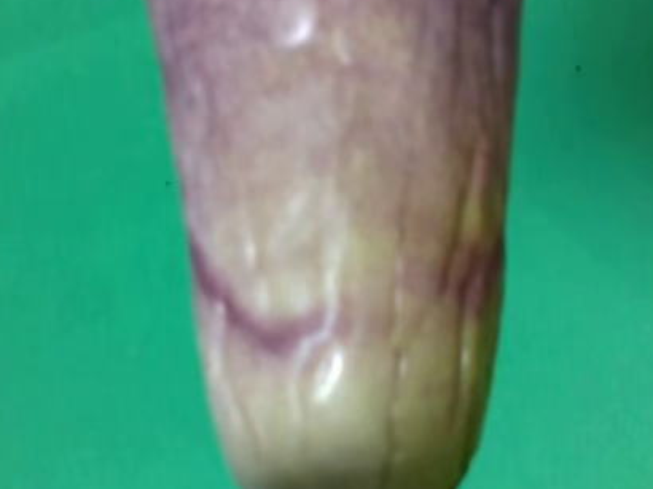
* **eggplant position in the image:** <333, 206>
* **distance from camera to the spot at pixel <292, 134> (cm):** 7.9
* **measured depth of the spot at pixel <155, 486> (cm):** 30.7
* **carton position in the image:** No carton in this image.
